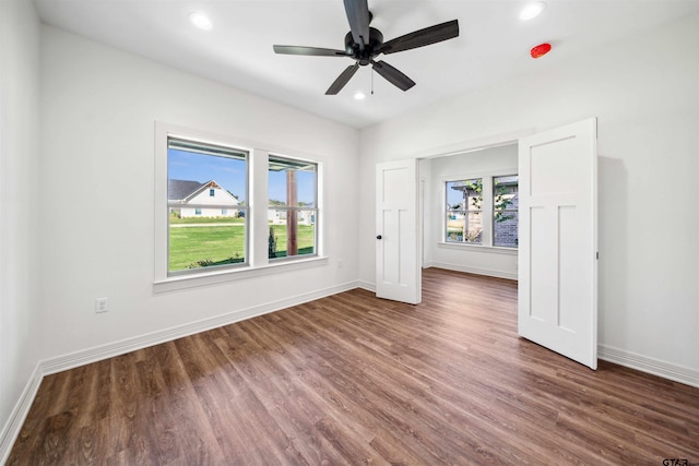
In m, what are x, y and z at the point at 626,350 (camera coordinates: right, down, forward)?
(2.34, 1.00, 2.16)

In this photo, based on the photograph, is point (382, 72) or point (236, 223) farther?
point (236, 223)

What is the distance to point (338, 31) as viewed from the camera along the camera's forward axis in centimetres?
210

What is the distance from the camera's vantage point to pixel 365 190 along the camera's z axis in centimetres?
441

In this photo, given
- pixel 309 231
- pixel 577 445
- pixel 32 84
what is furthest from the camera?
pixel 309 231

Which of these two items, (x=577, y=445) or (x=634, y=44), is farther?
(x=634, y=44)

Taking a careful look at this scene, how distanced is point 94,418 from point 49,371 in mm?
923

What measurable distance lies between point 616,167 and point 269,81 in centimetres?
348

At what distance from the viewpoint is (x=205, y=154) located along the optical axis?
3018 mm

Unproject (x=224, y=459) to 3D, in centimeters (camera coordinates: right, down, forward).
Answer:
(-64, 117, 131)

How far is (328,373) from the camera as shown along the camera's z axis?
6.70ft

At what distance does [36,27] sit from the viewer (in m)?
1.92

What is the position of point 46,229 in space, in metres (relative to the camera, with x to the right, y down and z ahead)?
(-2.41, -0.03, 2.03)

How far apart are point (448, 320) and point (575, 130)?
7.40ft

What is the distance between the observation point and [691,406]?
5.50 ft

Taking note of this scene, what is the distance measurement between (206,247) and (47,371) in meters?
1.55

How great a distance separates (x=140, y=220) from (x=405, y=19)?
292 centimetres

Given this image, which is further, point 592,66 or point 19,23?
point 592,66

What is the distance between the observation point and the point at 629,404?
1696 mm

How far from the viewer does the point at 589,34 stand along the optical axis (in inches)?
83.6

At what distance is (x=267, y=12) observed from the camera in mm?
1920

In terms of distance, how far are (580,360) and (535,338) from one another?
37 centimetres

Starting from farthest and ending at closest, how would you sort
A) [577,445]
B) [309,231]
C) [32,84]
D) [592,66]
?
[309,231] > [592,66] > [32,84] > [577,445]
